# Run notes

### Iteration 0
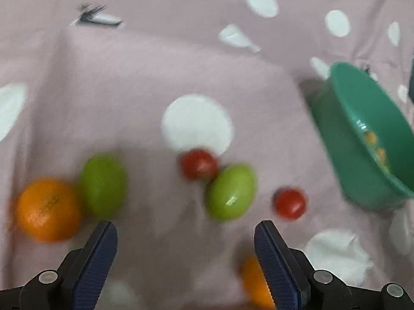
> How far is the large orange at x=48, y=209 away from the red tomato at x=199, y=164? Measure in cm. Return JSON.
{"estimate_cm": 12}

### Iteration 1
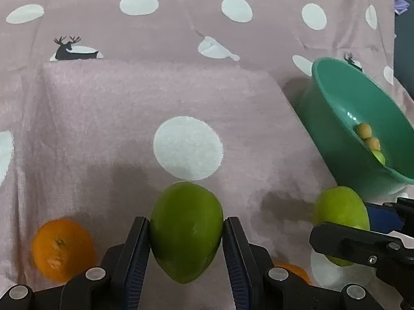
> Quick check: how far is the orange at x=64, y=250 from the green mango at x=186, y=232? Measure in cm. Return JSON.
{"estimate_cm": 9}
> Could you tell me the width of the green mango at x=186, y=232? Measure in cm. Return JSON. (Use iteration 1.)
{"estimate_cm": 3}
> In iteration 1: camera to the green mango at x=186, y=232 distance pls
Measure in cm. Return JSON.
{"estimate_cm": 11}
